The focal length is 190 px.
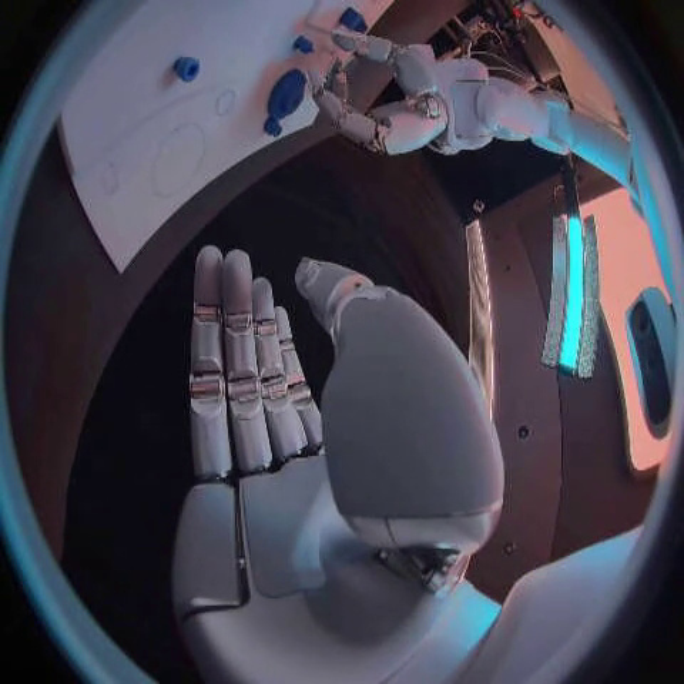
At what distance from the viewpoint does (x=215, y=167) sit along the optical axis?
0.166 m

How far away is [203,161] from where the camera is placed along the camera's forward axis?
140 millimetres

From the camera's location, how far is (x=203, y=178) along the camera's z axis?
159mm

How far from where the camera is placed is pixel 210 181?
0.577 feet

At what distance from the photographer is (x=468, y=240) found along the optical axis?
243.4 cm

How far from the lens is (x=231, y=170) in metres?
0.200

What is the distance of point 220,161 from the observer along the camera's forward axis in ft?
0.544
